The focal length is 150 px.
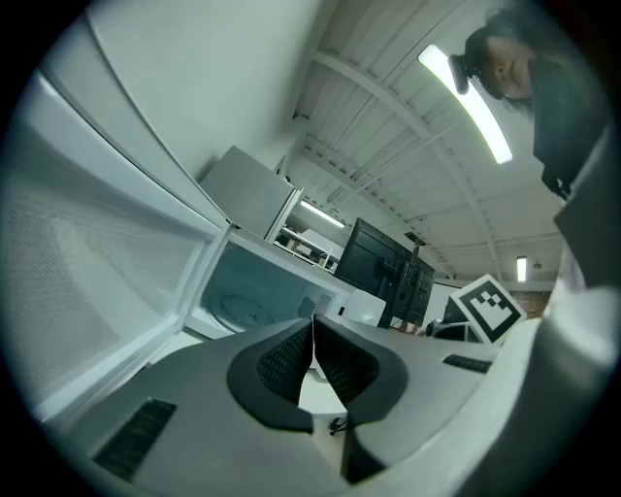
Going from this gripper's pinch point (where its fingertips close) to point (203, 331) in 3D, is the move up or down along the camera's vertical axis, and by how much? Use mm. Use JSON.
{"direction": "down", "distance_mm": 123}

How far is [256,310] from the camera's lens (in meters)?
0.481

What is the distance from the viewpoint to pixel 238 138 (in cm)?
89.1

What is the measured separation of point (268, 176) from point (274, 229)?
0.359 meters

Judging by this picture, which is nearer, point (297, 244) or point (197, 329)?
point (197, 329)

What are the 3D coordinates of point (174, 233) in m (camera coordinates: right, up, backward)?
(-0.150, 0.016, -0.127)

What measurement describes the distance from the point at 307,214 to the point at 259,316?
3306mm

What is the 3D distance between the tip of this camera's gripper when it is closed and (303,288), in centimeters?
47.8

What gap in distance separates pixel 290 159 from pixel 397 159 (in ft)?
5.287

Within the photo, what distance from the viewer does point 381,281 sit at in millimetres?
1248

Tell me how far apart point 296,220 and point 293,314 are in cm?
316.3

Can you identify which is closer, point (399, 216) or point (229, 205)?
point (229, 205)

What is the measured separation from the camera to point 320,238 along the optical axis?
3.663 m

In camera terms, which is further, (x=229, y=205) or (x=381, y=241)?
(x=381, y=241)

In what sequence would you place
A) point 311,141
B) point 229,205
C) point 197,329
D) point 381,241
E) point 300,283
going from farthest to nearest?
point 311,141, point 381,241, point 229,205, point 300,283, point 197,329

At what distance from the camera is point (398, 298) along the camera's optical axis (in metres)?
1.173

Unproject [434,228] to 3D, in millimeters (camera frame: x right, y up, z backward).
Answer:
(2637, 407, -2577)

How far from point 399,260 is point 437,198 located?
1699 mm

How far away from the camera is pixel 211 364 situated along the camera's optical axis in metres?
0.044

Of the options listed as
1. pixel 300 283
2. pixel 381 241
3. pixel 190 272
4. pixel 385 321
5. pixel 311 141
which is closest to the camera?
pixel 190 272

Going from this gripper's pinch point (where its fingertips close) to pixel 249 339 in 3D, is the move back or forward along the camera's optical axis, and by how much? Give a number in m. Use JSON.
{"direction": "back", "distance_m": 0.042}

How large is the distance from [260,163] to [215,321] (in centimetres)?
92.9

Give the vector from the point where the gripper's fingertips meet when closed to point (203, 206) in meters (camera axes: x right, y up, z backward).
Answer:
(-0.135, 0.102, -0.037)

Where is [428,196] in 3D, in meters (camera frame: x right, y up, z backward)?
(2.006, 0.872, -2.032)

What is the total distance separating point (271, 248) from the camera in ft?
1.005

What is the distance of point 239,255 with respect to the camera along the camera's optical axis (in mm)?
508

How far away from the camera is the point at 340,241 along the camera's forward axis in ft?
11.981
